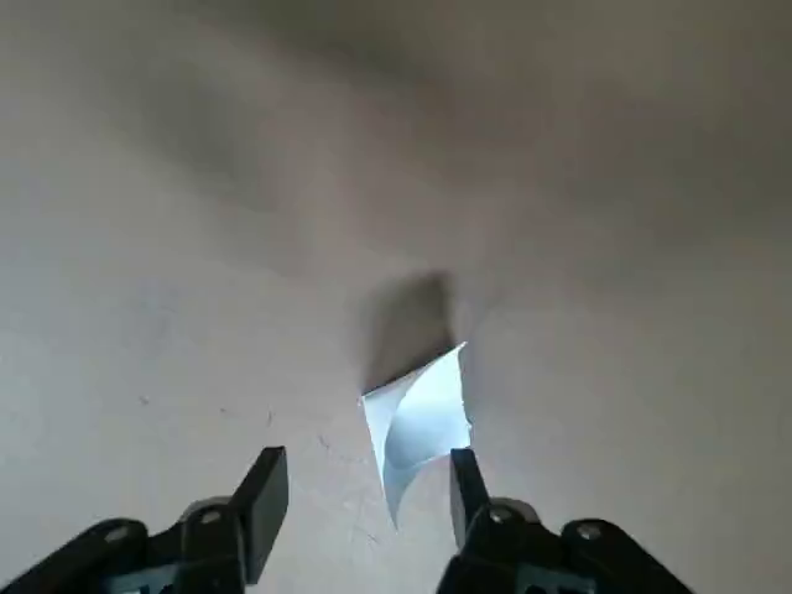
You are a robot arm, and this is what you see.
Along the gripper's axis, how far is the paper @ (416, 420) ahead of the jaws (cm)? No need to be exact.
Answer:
6 centimetres forward.
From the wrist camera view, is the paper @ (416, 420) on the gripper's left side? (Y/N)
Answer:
N
